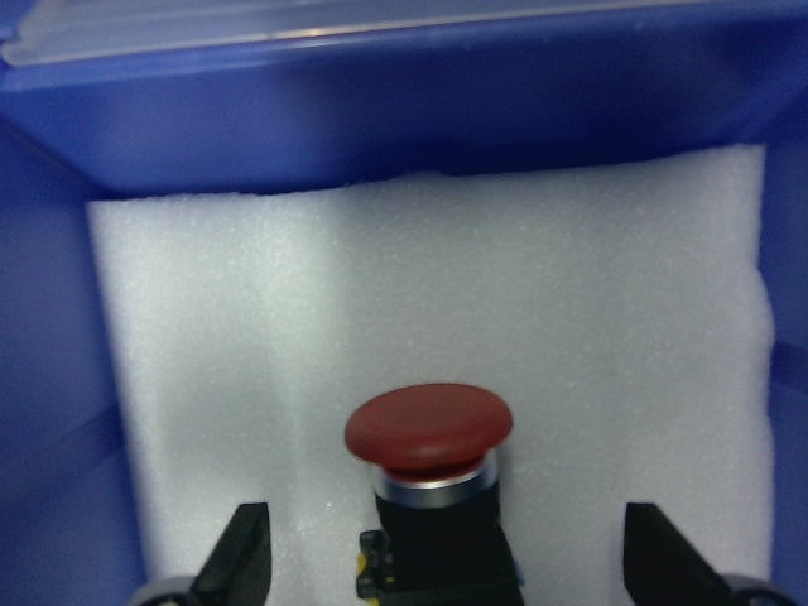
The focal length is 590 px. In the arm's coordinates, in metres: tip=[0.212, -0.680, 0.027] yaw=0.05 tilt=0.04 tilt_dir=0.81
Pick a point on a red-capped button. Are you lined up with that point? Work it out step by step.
Red-capped button: pixel (436, 429)
Going straight down, the gripper lands at: (452, 515)
Error right in the picture ≈ -0.006 m
Error up in the picture ≈ 0.033 m
Picture right, in the arm's axes = (cos(yaw), sin(yaw)) = (cos(0.05), sin(0.05)) = (0.999, 0.050)
Picture up, in the arm's axes = (-sin(yaw), cos(yaw)) = (-0.050, 0.999)
Move = error right × picture right + error up × picture up = -0.006 × (0.999, 0.050) + 0.033 × (-0.050, 0.999) = (-0.008, 0.033) m
Goal = tip + move = (0.212, -0.680) + (-0.008, 0.033) = (0.204, -0.647) m
Distance to move = √((-0.008)² + 0.033²) = 0.034 m
Lined up (within 0.02 m)? 0.034 ≥ 0.02, so no
